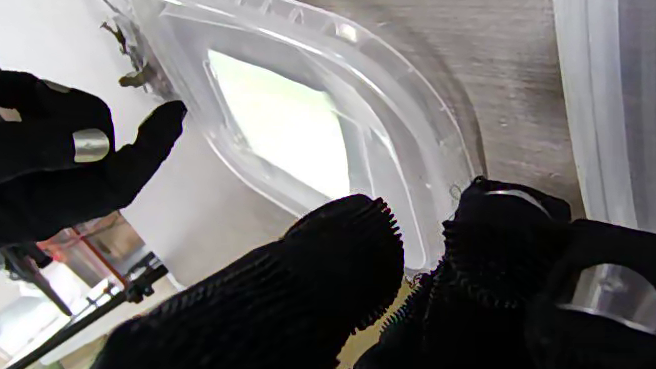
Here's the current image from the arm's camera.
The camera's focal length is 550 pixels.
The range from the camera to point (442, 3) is 4.7 in.
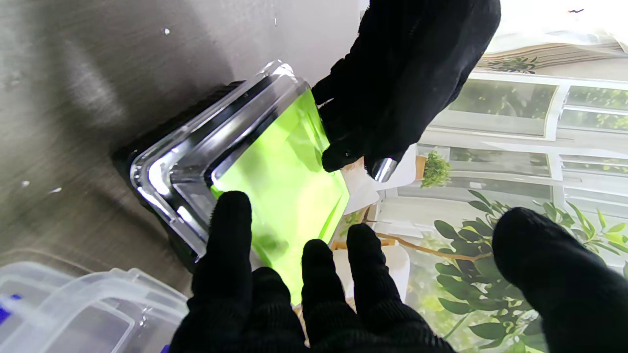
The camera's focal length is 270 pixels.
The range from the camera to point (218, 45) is 9.3 in.
